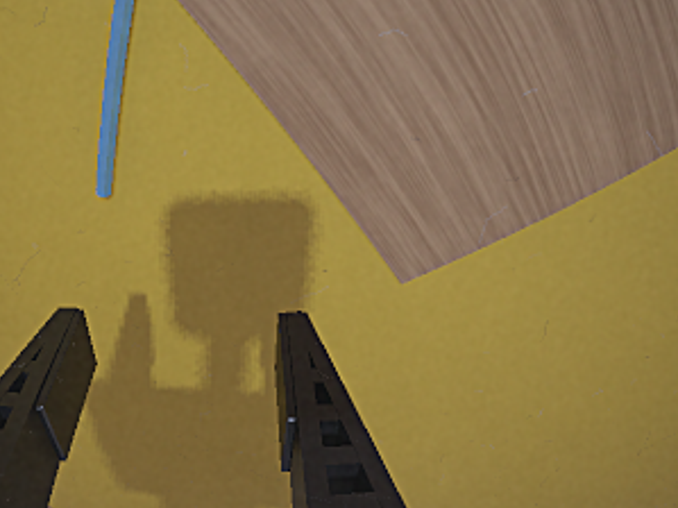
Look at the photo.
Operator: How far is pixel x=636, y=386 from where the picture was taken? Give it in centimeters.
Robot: 20.5 cm
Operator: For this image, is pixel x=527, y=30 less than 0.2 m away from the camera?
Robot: yes
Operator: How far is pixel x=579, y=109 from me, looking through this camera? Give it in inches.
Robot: 4.7 in
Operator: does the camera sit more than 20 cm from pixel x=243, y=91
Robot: no
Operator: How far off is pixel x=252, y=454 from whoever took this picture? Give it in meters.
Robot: 0.253 m
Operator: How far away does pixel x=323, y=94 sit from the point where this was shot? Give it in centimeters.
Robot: 12.1 cm
